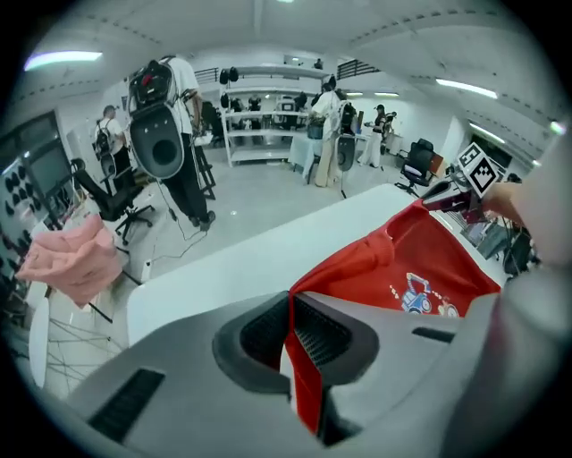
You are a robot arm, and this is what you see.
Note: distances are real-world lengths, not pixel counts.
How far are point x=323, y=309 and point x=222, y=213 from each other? ~1.61 m
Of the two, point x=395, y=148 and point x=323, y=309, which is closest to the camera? point x=323, y=309
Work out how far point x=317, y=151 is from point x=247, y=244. ~1.90 m
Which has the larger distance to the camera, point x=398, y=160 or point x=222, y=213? point x=398, y=160
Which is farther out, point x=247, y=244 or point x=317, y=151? point x=317, y=151
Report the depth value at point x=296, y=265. ~0.19 m
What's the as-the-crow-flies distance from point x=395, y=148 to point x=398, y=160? ~0.69 m
